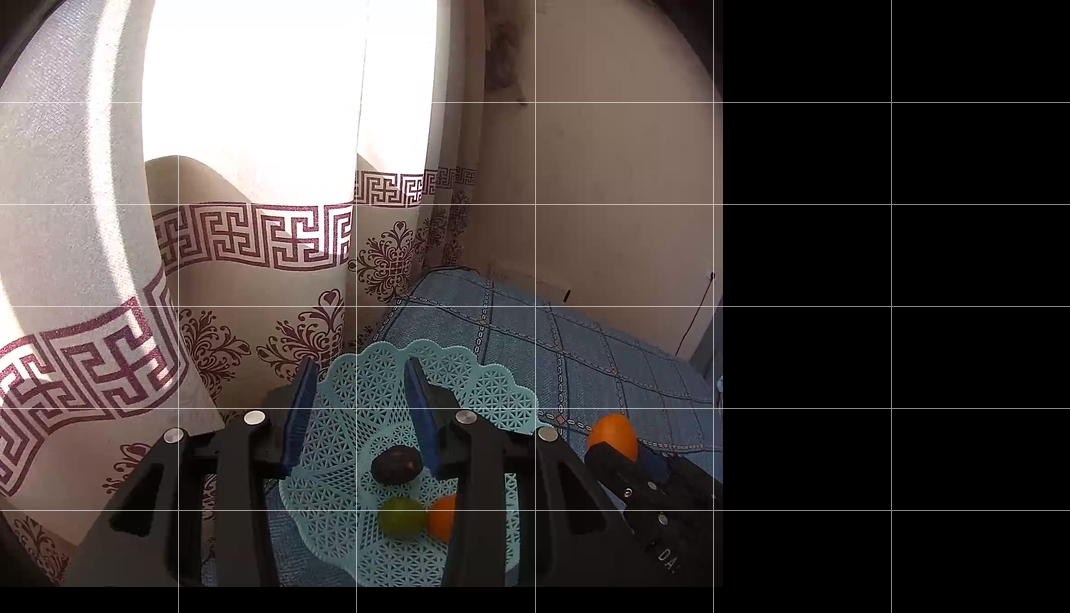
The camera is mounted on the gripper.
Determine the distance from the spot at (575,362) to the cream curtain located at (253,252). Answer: 17.1in
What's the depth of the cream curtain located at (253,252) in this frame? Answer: 7.8in
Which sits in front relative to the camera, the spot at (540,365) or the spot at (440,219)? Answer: The spot at (540,365)
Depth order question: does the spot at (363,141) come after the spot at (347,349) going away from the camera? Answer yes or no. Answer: No
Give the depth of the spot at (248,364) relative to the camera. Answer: 10.6in
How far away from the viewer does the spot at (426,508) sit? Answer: 6.6in
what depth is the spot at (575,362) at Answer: 12.1in
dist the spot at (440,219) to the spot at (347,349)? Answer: 15.6in
